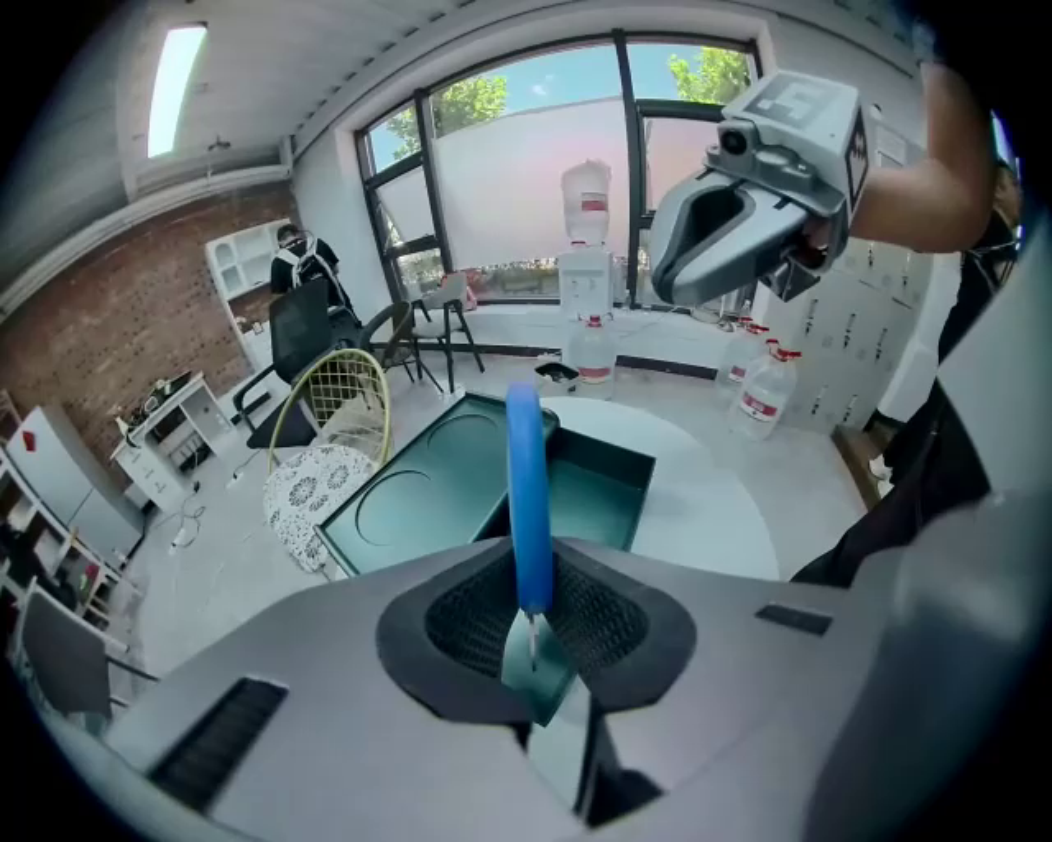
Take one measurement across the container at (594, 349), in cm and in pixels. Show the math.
True size ≈ 30.3 cm
Edge pixels: (571, 356), (615, 356)
Size in pixels = 615 - 571 = 44 px
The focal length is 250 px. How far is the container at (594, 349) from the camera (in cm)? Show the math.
Depth = focal length * true size / size in pixels = 250 * 30.3 / 44 = 172.2 cm
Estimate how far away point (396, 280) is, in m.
2.96
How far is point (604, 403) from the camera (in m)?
0.47
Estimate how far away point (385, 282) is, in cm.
293.7
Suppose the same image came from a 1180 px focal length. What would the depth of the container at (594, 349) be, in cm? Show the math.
Depth = focal length * true size / size in pixels = 1180 * 30.3 / 44 = 812.6 cm
